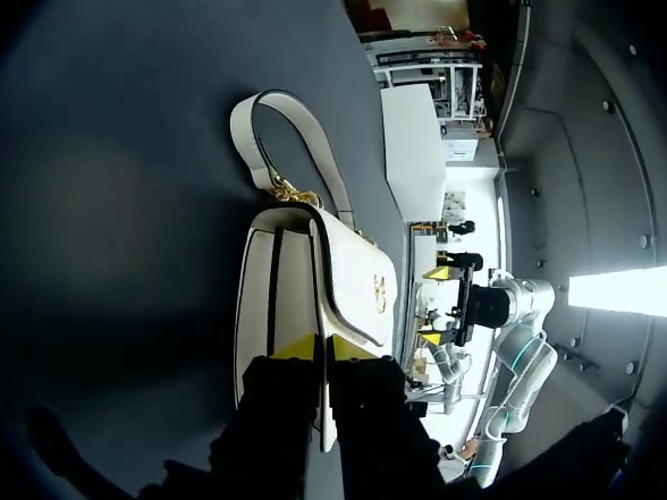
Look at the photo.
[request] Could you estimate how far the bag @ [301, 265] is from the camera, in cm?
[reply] Around 12.5 centimetres.
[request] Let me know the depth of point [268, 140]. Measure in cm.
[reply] It's 15.4 centimetres away.
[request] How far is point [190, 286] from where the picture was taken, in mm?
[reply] 100 millimetres or so.
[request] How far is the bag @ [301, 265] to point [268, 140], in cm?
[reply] They're about 9.6 centimetres apart.
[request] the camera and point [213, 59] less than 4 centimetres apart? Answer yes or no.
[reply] No
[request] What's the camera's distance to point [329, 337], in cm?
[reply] Point [329, 337] sits about 11.1 centimetres away.
